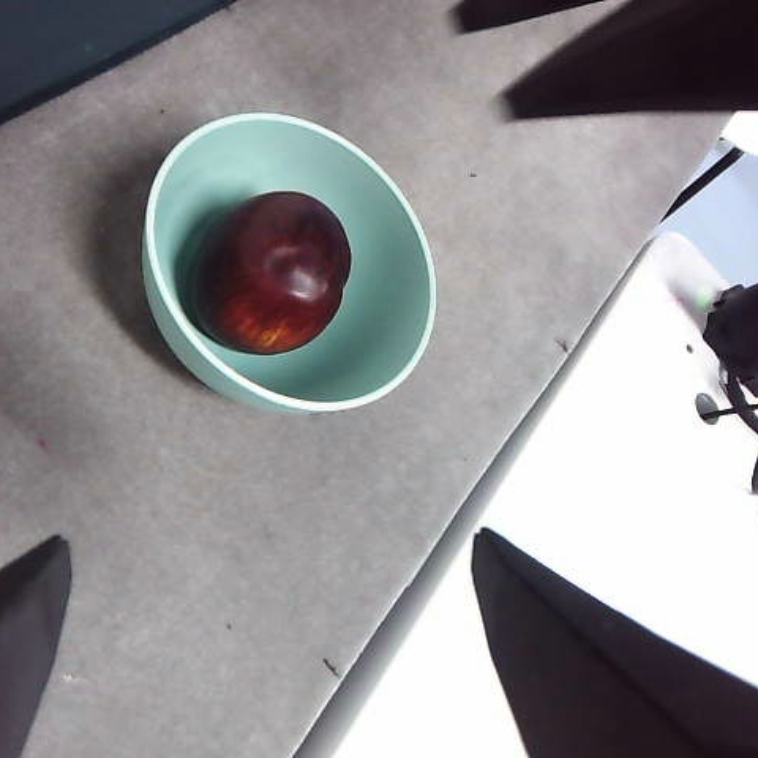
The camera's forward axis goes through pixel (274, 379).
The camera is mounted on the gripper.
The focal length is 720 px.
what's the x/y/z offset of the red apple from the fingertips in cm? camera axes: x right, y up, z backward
(-0.2, 6.8, -14.2)
